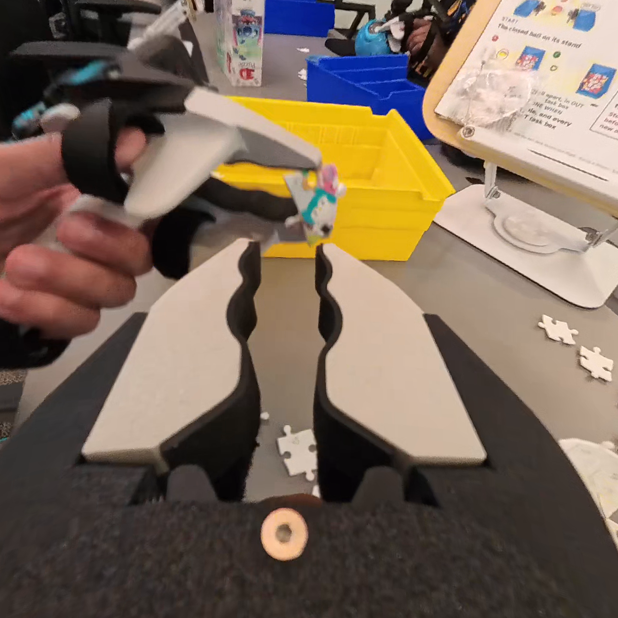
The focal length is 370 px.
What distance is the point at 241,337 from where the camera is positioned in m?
0.10

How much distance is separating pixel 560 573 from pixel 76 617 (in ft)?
0.20

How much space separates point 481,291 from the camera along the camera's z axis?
424 mm

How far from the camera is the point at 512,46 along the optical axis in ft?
1.23

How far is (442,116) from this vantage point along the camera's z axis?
40.8 cm

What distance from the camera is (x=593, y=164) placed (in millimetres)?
351

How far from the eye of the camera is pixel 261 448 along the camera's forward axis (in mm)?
274

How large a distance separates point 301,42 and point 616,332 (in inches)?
49.83

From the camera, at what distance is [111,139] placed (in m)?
0.13

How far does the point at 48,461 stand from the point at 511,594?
6.8 cm

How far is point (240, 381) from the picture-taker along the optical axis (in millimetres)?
76

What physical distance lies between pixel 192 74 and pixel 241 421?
23.8cm

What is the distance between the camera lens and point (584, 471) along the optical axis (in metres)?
0.25

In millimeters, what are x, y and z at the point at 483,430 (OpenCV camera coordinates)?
(31, 21, 71)

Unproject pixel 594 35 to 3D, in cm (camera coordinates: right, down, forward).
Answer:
(26.6, -25.7, 34.2)

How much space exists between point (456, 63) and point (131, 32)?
43.09 inches

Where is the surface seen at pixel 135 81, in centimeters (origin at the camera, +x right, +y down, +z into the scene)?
(-6.9, -9.0, 13.5)

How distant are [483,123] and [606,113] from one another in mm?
102
